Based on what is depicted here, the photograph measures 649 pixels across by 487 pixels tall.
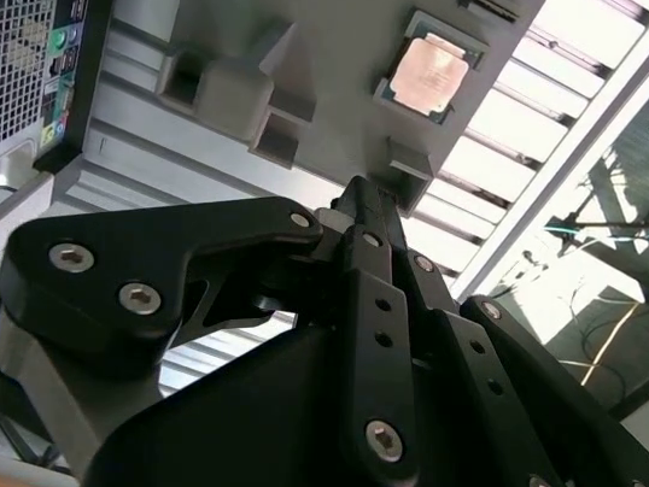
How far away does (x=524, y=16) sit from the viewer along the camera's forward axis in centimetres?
30.3

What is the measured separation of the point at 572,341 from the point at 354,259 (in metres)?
1.707

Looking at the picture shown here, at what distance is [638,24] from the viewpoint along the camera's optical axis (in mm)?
308

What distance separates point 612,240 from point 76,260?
1.521 metres

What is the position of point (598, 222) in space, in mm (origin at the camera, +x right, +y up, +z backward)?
(747, 57, -1272)

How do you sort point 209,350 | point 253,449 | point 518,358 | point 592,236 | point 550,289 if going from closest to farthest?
point 253,449, point 518,358, point 209,350, point 592,236, point 550,289

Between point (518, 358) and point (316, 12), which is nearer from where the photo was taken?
point (518, 358)

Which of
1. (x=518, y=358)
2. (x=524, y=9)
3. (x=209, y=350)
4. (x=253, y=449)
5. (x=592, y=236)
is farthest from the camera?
(x=592, y=236)

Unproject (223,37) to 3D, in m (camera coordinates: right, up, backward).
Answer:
(-0.069, 0.142, -0.325)

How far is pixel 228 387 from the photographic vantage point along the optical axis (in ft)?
0.228

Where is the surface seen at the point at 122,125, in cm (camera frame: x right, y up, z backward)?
(-15.7, 9.2, -37.0)

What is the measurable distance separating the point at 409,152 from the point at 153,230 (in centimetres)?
28.5

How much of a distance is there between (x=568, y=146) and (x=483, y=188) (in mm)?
70

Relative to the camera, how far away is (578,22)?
31.0cm

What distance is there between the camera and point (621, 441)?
0.089m

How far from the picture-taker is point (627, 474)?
82 mm

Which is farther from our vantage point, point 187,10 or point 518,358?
point 187,10

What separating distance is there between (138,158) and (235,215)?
0.317 m

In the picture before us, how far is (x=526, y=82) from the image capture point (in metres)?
0.334

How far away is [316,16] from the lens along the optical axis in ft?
1.027

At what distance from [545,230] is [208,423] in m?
1.416

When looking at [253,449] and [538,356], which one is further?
[538,356]

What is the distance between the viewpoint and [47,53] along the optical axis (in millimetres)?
287
